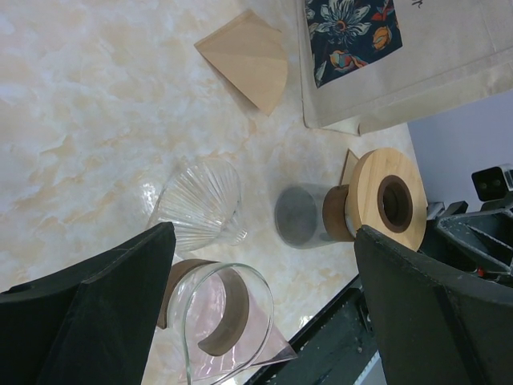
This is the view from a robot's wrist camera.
The distance from the fingertips to the wooden collar seen at <224, 321> is 13.5 cm.
